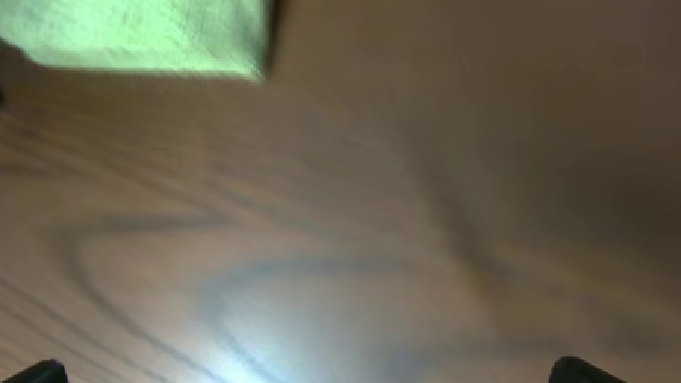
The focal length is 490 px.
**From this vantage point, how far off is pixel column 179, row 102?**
The camera sees pixel column 179, row 102 at a depth of 25.8 centimeters.

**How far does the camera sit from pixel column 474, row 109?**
The estimated depth of pixel column 474, row 109 from the camera is 22.2 centimeters.

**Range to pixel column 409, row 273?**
From the lens, pixel column 409, row 273 is about 21.7 centimeters away.

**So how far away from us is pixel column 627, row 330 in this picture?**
Pixel column 627, row 330 is at a depth of 19.6 centimeters.

